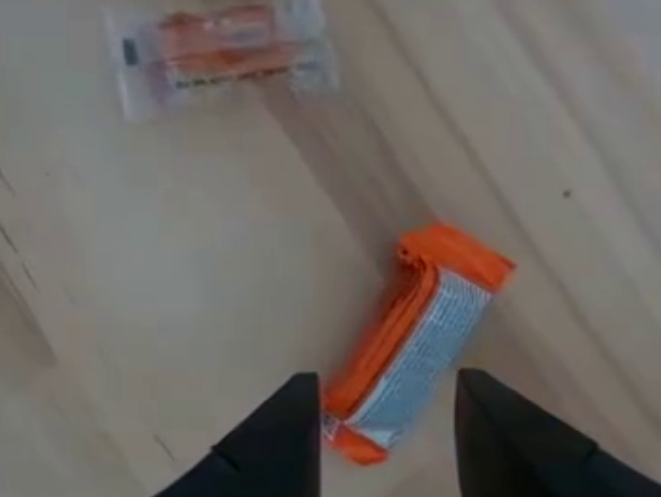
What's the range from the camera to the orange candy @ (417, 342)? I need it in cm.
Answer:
roughly 20.2 cm
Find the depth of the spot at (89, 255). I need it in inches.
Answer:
roughly 8.3 in
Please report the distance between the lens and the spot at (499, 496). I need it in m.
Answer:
roughly 0.078 m
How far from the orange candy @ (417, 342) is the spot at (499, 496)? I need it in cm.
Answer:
roughly 12.5 cm
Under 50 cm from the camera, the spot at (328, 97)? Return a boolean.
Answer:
true
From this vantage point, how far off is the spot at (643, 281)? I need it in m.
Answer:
roughly 0.224 m
